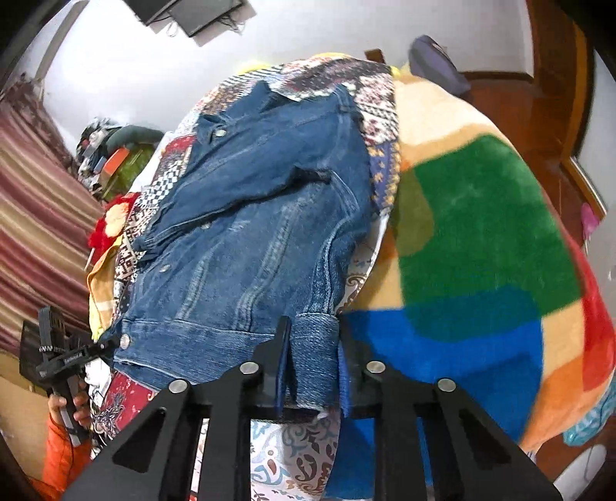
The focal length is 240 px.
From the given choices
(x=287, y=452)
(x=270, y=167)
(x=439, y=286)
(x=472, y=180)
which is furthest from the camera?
(x=270, y=167)

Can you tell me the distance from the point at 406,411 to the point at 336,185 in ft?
0.664

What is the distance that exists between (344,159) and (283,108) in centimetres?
21.1

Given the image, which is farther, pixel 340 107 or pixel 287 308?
pixel 340 107

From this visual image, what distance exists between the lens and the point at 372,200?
20.8cm

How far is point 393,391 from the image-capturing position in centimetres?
6.4

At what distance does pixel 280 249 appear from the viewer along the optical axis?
191 mm

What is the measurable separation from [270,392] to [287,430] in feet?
0.203

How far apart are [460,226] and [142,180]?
46.57 inches

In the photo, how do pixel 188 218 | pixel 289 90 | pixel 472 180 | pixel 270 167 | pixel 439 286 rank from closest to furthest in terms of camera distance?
1. pixel 439 286
2. pixel 472 180
3. pixel 270 167
4. pixel 188 218
5. pixel 289 90

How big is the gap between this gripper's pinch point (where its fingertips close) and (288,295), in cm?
3.3

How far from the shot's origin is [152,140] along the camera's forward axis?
4.641 ft

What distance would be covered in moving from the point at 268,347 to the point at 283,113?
0.385 m

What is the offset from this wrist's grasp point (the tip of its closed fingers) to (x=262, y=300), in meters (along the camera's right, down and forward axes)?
(-0.033, -0.009, 0.026)

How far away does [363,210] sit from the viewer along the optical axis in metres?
0.181

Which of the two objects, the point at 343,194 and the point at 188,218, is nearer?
the point at 343,194

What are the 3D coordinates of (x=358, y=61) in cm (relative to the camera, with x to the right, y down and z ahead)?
(12.2, -50.1, 43.5)

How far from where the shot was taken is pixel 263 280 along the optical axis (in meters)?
0.169

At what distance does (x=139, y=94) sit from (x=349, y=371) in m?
2.086

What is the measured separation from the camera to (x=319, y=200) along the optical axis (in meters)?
0.222

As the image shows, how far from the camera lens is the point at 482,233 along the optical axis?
14.0 cm

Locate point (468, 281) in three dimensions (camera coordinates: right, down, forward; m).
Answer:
(0.103, 0.014, 0.129)

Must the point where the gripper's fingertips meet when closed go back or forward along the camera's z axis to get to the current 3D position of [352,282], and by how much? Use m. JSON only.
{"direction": "forward", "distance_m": 0.026}

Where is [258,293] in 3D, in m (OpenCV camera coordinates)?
(-0.036, 0.024, 0.160)

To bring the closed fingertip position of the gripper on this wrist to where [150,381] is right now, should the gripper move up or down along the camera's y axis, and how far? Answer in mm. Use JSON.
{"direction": "down", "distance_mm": 60}

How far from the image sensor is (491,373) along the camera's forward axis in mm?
94

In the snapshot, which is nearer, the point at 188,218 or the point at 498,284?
the point at 498,284
